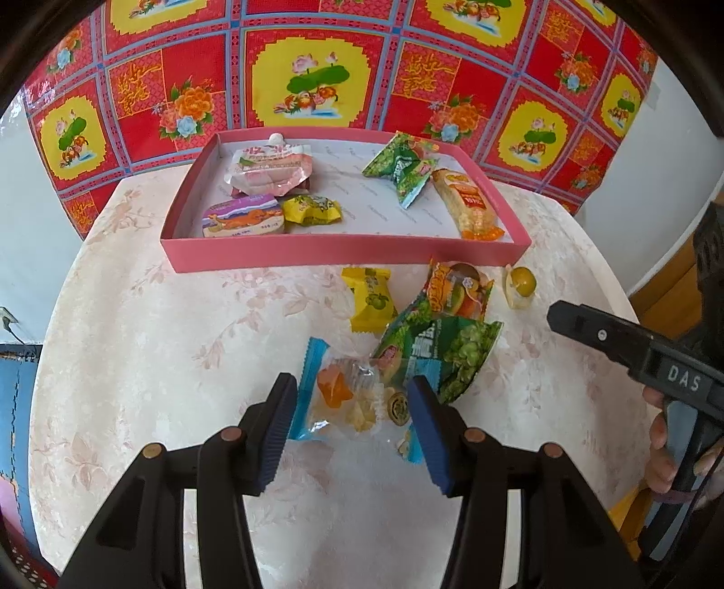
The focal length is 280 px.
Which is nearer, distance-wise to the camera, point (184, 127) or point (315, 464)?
point (315, 464)

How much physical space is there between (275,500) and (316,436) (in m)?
0.039

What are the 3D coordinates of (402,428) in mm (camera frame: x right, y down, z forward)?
(25, 57, 122)

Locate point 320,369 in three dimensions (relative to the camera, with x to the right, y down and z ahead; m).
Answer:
(-0.015, 0.030, 0.135)

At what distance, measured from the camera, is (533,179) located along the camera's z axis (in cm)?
31.9

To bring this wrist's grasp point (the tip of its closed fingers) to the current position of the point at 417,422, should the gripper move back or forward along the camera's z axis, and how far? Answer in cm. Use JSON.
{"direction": "back", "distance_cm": 3.2}

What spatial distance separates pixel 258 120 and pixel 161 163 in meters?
0.124

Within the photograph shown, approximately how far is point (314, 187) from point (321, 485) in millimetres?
224

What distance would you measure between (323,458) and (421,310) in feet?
0.296

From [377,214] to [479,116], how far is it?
19.6cm

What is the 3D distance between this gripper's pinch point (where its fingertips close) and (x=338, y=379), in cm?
0.6

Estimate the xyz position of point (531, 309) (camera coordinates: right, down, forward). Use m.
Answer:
(0.151, 0.001, 0.195)

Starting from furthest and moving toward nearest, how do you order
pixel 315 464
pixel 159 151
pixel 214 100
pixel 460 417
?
pixel 159 151 > pixel 214 100 > pixel 315 464 > pixel 460 417

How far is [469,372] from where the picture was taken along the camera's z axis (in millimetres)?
132

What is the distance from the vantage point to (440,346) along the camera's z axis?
0.437 ft

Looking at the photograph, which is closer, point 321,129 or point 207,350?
point 207,350

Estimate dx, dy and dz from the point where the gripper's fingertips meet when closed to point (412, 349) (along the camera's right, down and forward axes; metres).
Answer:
(0.030, -0.015, 0.000)

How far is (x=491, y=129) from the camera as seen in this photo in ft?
0.834

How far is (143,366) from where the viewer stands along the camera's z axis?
12.6 cm

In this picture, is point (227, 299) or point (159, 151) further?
point (159, 151)

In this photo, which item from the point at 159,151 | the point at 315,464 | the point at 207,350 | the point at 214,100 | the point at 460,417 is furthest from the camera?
the point at 159,151

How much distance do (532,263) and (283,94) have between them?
0.296 m

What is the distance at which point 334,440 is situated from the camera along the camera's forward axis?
0.127 m

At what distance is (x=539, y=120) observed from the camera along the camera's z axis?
0.231 meters

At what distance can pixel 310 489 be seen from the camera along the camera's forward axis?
0.366ft

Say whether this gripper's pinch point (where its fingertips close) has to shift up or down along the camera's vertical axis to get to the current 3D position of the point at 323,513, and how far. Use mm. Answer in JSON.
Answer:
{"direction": "down", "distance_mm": 63}

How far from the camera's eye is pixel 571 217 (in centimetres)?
30.0
